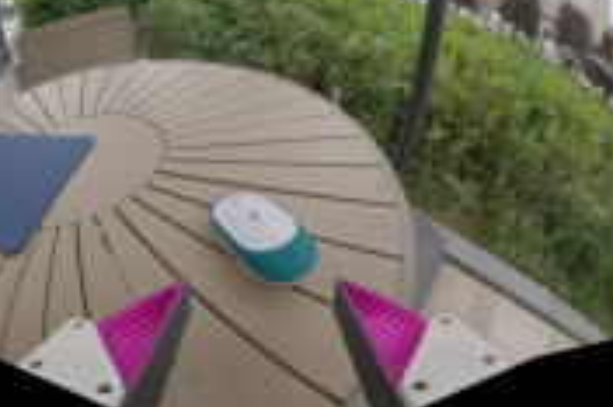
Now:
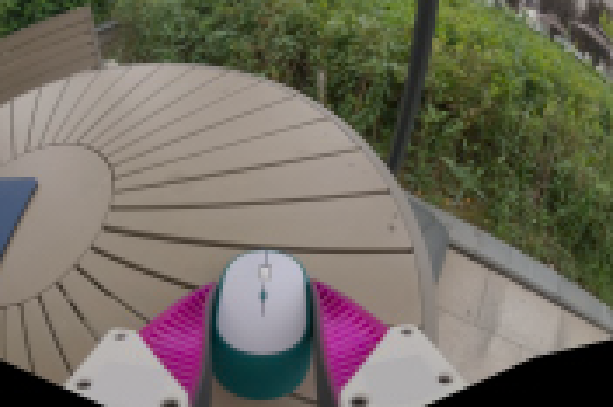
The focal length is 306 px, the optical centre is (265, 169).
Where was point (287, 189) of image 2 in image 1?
[303, 157]
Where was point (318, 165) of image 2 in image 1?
[328, 144]
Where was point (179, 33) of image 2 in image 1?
[204, 40]
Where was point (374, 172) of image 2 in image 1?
[371, 153]
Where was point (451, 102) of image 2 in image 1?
[456, 123]
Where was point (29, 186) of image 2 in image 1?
[86, 142]
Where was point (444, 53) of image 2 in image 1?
[452, 77]
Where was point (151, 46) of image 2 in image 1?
[177, 51]
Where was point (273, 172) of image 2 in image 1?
[292, 145]
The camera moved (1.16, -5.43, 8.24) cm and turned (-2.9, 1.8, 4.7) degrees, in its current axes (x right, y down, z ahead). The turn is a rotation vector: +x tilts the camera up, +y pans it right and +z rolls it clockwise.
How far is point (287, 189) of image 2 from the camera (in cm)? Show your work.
Same point in image 1: (303, 157)
Lens distortion: small
With the camera's turn undone = (303, 157) rotated by (2.9, -1.8, -4.7) degrees = (292, 139)
Disparity in y = 139 - 189 = -50 px
Pixels from centre = 139 - 169 = -30 px
Depth = (focal length * move down - pixels from centre * move ahead) / disparity = (306 * (-5.43) - (-30) * 8.24) / (-50) = (-1661.58 - (-247.2)) / (-50) = -1414.38 / (-50) = 28.3 cm
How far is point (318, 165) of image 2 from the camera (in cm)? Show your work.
Same point in image 1: (328, 144)
Lens distortion: small
With the camera's turn undone = (328, 144) rotated by (2.9, -1.8, -4.7) degrees = (315, 124)
Disparity in y = 124 - 165 = -41 px
Pixels from centre = 124 - 169 = -45 px
Depth = (focal length * move down - pixels from centre * move ahead) / disparity = (306 * (-5.43) - (-45) * 8.24) / (-41) = (-1661.58 - (-370.8)) / (-41) = -1290.78 / (-41) = 31.5 cm
